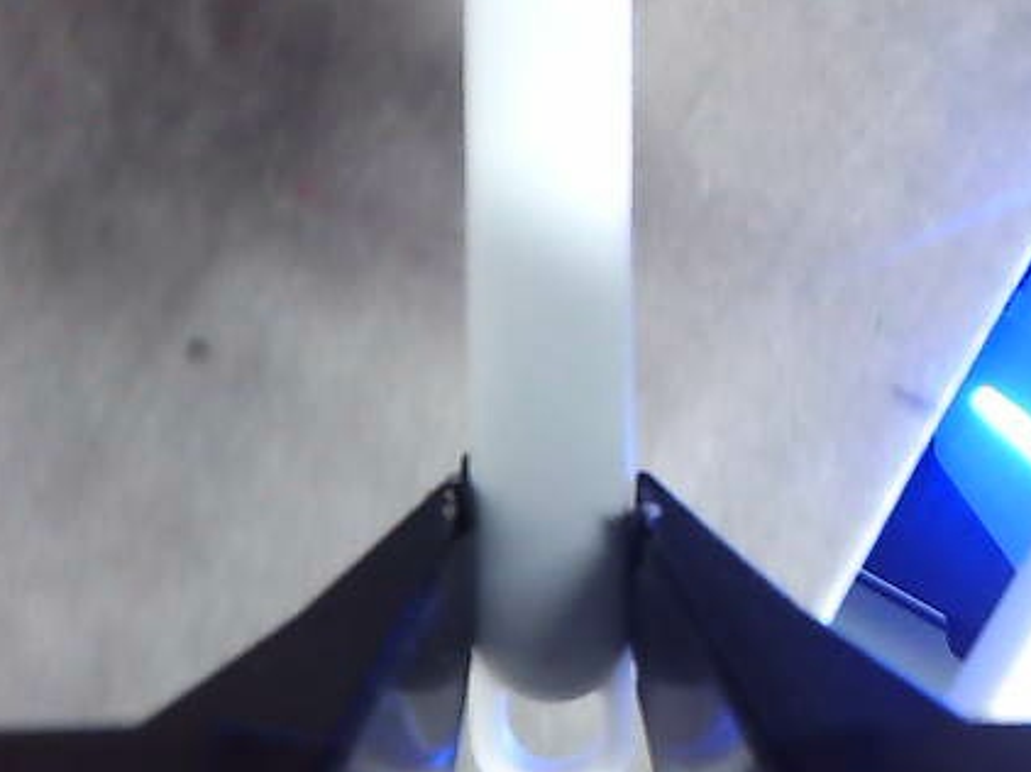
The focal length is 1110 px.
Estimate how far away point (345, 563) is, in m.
0.254
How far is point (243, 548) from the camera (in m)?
0.256
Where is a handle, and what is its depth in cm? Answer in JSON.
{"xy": [550, 140], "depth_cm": 11.1}
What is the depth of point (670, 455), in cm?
24.6
